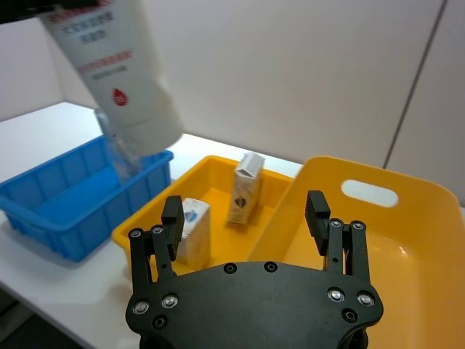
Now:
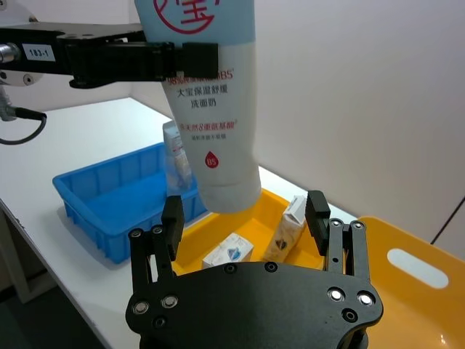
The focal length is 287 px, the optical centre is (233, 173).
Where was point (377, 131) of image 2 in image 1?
[310, 78]
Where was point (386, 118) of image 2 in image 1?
[315, 63]
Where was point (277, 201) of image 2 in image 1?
[229, 163]
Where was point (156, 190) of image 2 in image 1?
[108, 184]
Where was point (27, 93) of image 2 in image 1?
out of view
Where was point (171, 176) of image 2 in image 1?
[118, 163]
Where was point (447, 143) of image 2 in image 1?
[372, 74]
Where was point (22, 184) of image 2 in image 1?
out of view
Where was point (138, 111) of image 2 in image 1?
[75, 113]
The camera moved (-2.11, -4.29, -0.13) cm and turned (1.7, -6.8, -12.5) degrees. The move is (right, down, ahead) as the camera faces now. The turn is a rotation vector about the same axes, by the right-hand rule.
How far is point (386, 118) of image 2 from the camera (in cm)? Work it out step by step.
In image 1: (315, 63)
Lens distortion: small
With the camera's turn undone = (315, 63) rotated by (-1.7, 6.8, 12.5) degrees = (374, 92)
Disparity in y = 92 - 118 = -26 px
Pixels from centre = 92 - 173 = -81 px
Depth = (focal length * move down - pixels from centre * move ahead) / disparity = (287 * (-4.29) - (-81) * (-0.13)) / (-26) = (-1231.23 - 10.53) / (-26) = -1241.76 / (-26) = 47.8 cm
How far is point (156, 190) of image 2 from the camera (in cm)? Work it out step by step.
In image 1: (108, 184)
Lens distortion: small
With the camera's turn undone = (108, 184) rotated by (-1.7, 6.8, 12.5) degrees = (146, 169)
Disparity in y = 169 - 190 = -21 px
Pixels from centre = 169 - 173 = -4 px
Depth = (focal length * move down - pixels from centre * move ahead) / disparity = (287 * (-4.29) - (-4) * (-0.13)) / (-21) = (-1231.23 - 0.52) / (-21) = -1231.75 / (-21) = 58.7 cm
